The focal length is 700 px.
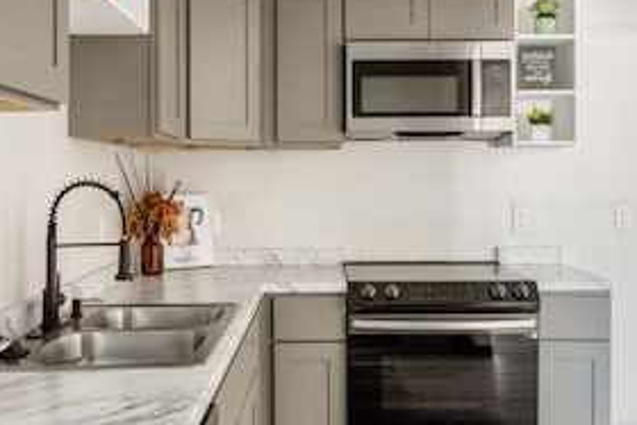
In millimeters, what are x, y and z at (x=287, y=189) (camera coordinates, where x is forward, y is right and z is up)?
(3309, -144, 110)

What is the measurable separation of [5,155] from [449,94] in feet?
5.85

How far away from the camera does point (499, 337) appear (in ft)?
8.73

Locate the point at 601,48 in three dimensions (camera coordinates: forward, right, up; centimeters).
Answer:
(326, 133, 77)

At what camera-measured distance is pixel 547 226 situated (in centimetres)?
330

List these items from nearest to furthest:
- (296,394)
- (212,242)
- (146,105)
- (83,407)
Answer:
1. (83,407)
2. (146,105)
3. (296,394)
4. (212,242)

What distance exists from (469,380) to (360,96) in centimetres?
122

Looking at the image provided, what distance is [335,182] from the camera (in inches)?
130

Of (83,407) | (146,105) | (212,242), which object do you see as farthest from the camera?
(212,242)

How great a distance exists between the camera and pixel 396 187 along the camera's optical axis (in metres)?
3.30

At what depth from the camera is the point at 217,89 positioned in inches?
110

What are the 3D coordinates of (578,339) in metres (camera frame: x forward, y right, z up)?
(2.74, 1.02, -0.50)

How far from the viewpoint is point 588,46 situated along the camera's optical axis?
3.26m

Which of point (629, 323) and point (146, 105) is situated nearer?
point (146, 105)

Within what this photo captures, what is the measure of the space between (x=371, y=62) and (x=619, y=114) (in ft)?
4.13

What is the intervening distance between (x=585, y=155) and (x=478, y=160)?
1.65ft

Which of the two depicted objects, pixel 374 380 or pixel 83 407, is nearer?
pixel 83 407

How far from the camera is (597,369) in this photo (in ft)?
9.00

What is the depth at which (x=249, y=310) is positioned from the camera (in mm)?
2137

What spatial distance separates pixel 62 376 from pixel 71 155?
1104 millimetres

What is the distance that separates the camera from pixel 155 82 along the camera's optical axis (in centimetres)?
232

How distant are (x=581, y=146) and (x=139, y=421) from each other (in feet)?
8.96
